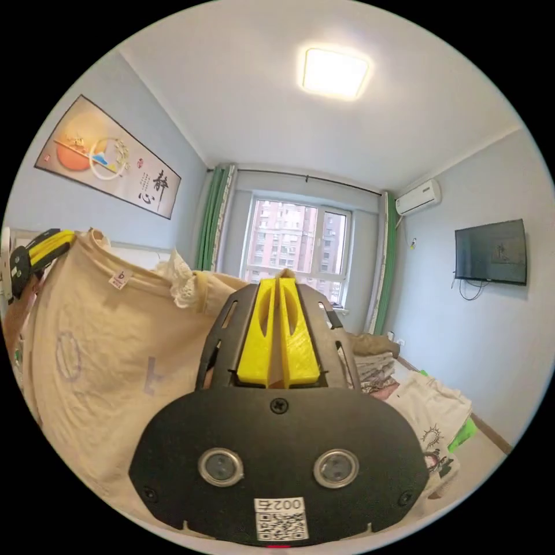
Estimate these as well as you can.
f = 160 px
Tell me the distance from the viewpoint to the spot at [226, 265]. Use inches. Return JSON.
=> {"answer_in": 118.6}
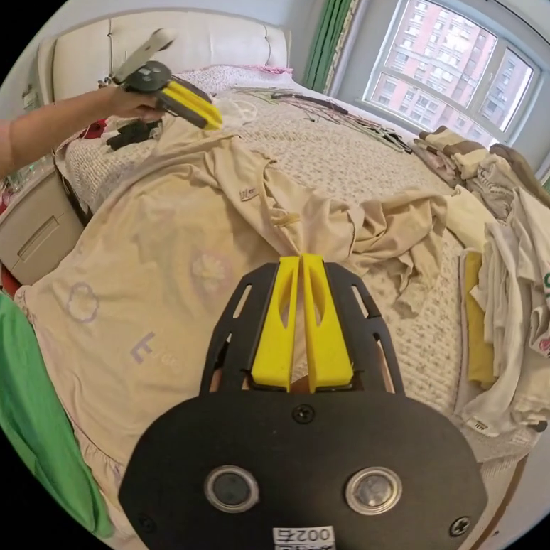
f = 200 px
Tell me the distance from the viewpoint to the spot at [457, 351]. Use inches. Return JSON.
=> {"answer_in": 9.5}
